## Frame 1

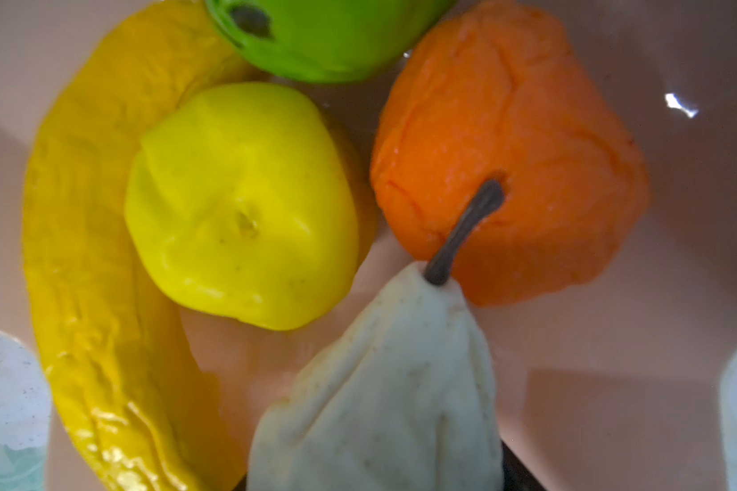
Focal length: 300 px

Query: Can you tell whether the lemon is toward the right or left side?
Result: left
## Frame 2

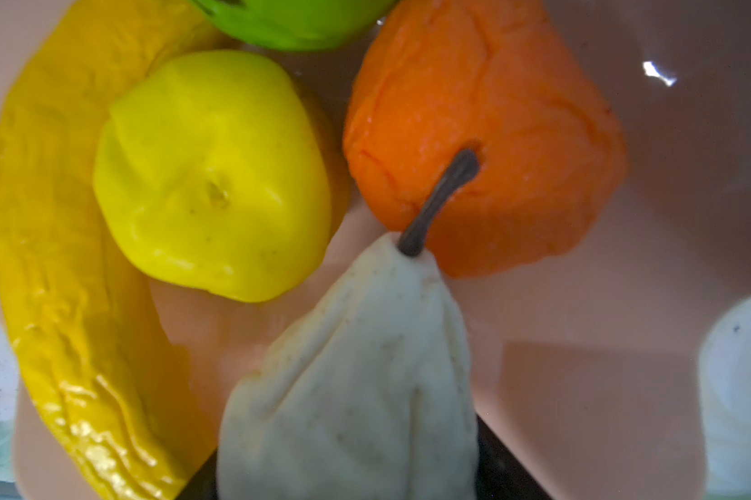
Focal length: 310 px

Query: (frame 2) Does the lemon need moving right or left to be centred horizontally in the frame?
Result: right
